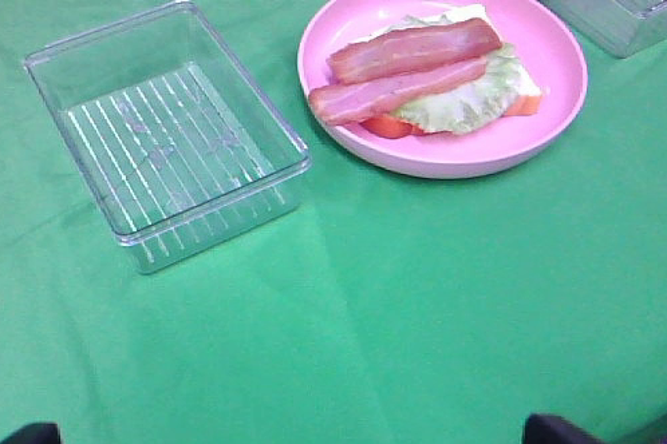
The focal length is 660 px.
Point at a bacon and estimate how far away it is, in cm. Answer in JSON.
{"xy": [417, 47], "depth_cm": 49.3}
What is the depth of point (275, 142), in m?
0.45
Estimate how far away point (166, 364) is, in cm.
39.3
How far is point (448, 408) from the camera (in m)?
0.38
